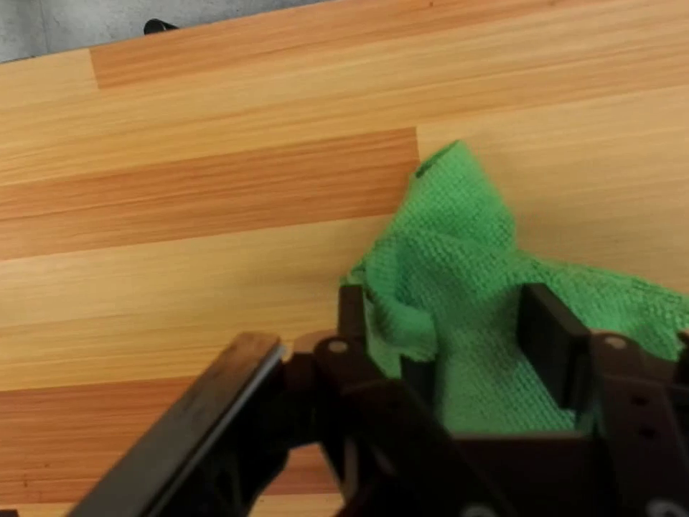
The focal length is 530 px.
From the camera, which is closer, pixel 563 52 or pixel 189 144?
pixel 563 52

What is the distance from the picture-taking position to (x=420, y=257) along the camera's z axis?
0.179 metres

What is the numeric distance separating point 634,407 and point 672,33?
13.9cm

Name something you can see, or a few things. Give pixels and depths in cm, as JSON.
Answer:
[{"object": "towel", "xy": [470, 273], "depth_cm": 17.4}]

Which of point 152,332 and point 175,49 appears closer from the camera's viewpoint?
point 175,49

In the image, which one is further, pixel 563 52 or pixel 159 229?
pixel 159 229

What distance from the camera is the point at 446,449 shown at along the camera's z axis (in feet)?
0.291

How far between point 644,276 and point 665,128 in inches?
2.13

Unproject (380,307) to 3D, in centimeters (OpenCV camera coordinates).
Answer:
(1.2, 1.7, 17.9)

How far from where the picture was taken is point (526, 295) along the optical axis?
167 millimetres

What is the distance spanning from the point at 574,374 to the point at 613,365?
0.018m

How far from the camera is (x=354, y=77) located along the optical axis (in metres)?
0.194

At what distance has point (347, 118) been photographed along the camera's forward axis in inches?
7.79

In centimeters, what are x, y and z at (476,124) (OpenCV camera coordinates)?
(4.8, -4.9, 19.0)

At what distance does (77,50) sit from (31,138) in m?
0.042

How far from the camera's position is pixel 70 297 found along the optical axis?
0.238m

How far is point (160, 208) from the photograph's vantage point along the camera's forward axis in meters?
0.220

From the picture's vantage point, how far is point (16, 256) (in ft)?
0.777
